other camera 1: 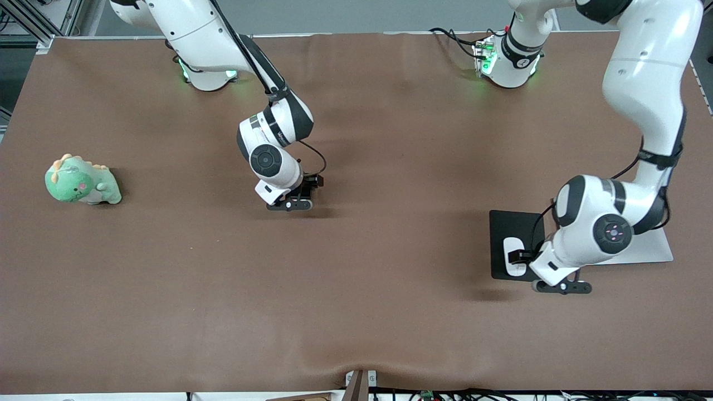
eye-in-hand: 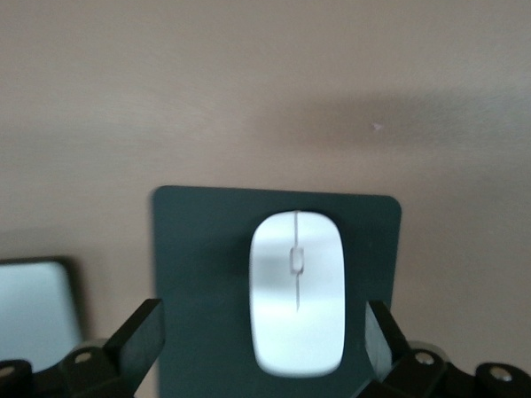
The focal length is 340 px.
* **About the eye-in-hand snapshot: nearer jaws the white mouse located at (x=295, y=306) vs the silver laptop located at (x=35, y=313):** white mouse
